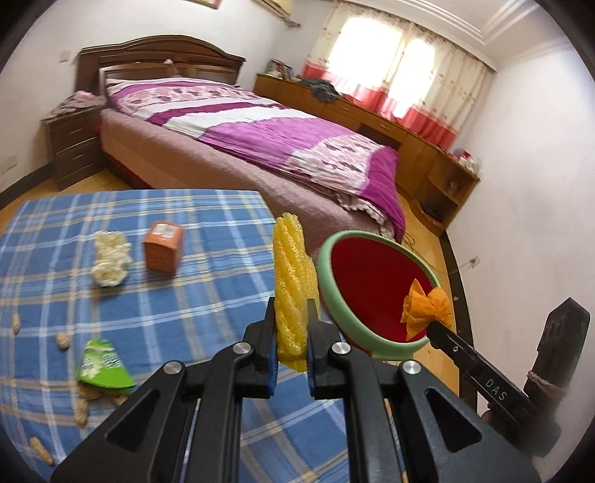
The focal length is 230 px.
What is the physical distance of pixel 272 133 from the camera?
1042 millimetres

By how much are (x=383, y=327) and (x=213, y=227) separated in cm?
42.6

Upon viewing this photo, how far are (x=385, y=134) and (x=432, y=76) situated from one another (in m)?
1.224

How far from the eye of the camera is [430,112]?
234.6 centimetres

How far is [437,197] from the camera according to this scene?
225.7cm

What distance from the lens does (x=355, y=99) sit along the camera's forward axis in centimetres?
271.7

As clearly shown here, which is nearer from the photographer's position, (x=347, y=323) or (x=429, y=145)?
(x=347, y=323)

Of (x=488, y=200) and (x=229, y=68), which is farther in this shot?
(x=229, y=68)

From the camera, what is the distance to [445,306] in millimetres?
178

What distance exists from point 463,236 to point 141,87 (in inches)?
116.14

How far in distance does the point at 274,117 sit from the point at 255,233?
4.557 feet

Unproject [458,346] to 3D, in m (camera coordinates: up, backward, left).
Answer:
(-0.084, -0.142, -0.138)

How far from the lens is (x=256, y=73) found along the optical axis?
2676 mm

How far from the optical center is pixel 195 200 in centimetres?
39.2

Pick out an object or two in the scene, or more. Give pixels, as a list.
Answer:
- yellow foam fruit-net sleeve (294, 287)

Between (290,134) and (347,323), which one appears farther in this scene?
(290,134)

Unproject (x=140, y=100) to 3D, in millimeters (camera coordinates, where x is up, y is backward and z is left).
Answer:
(987, -1052, 1047)

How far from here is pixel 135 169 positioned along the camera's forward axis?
1009 mm
